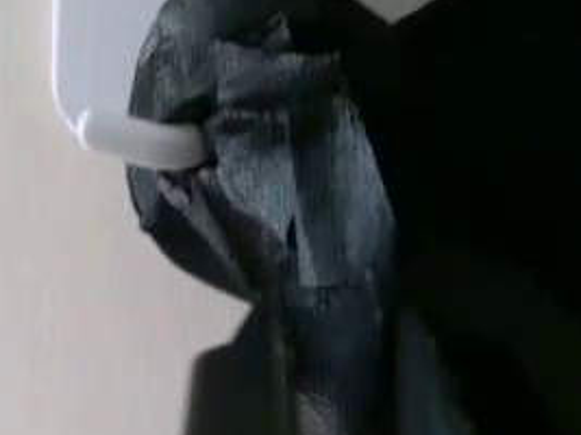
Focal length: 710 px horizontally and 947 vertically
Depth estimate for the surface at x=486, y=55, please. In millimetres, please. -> roughly 130 mm
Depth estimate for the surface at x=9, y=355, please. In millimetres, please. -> roughly 220 mm
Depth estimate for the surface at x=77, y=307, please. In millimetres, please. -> roughly 204 mm
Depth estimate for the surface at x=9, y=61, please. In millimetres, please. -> roughly 182 mm
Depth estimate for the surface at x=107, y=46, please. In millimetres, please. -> roughly 169 mm
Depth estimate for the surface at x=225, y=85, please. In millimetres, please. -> roughly 129 mm
